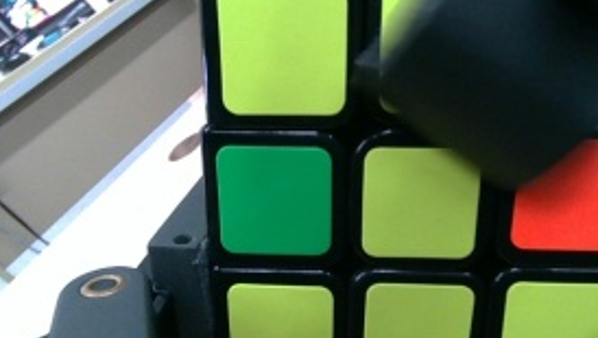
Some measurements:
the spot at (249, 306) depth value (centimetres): 8
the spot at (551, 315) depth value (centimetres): 7
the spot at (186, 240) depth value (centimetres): 8
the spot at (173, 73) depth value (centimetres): 180
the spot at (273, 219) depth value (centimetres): 7
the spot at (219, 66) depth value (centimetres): 7
